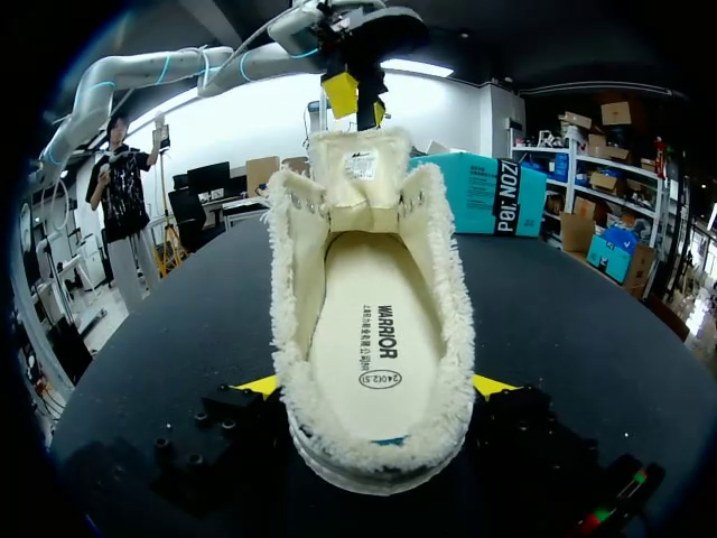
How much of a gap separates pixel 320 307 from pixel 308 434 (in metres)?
0.076

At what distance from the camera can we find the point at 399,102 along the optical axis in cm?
243.4

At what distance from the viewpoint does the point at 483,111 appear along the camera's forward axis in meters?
2.425

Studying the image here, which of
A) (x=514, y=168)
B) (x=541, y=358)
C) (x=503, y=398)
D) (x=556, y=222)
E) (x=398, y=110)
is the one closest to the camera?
(x=503, y=398)

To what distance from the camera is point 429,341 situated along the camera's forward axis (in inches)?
4.30

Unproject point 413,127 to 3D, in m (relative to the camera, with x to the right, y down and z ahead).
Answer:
(0.539, -2.132, 2.614)

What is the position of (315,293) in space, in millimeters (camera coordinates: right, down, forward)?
(-32, 4, 125)

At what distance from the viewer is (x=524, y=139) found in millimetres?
2312

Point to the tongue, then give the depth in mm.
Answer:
[361, 168], 162 mm

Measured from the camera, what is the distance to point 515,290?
8.35 inches

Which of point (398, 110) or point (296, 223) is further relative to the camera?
point (398, 110)

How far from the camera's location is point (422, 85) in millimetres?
2312

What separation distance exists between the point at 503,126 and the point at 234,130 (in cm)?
382.7

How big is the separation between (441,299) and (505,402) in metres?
0.047

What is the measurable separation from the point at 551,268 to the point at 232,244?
0.523 meters

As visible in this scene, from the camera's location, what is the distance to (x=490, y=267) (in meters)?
0.266

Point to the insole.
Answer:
(375, 337)

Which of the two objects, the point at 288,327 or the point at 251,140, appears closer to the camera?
the point at 288,327

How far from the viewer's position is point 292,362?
2.97 inches
